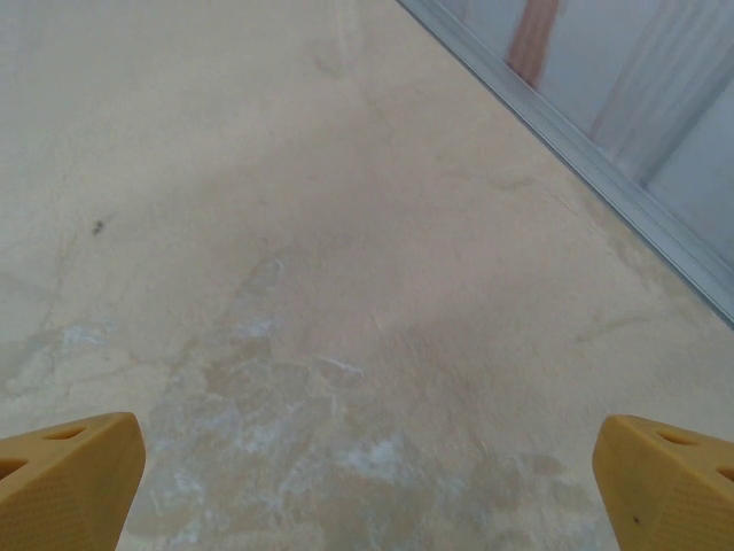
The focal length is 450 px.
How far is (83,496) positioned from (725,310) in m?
0.235

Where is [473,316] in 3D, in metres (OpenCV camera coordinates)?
(0.046, 0.019, 0.193)

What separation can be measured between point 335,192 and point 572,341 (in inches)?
5.04

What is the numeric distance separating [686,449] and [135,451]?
4.07 inches

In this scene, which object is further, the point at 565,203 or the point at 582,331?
the point at 565,203

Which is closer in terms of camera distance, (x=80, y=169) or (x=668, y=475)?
(x=668, y=475)

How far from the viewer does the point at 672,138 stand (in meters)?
0.245

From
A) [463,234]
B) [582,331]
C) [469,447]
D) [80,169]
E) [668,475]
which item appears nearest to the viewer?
[668,475]

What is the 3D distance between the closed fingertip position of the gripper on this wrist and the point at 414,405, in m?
0.086

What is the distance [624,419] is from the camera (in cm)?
8.6

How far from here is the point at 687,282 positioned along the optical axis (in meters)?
0.199

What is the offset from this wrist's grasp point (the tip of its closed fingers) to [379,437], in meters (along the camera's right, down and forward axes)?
(0.005, 0.028, 0.076)

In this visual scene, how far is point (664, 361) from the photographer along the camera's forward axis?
18.3 cm

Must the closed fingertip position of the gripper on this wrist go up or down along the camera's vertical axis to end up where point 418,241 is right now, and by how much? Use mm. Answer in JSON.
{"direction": "up", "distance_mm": 48}

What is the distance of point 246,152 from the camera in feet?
0.782

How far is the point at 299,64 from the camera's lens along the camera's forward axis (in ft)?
0.885

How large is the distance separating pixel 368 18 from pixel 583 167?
0.541 ft

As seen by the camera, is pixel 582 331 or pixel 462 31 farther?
pixel 462 31

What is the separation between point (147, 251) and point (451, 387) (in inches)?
5.90

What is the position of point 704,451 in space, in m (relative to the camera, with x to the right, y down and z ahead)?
(0.056, 0.030, 0.074)

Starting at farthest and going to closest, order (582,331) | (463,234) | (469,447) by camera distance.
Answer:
(463,234), (582,331), (469,447)

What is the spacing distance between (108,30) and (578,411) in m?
0.344

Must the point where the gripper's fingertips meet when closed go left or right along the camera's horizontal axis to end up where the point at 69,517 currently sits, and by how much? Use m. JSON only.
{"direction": "left", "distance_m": 0.049}

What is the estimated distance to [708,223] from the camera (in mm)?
233

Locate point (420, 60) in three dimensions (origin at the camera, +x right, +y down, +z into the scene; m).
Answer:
(0.034, -0.128, 0.270)

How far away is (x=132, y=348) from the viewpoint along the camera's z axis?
0.617 feet

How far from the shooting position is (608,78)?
10.45 inches
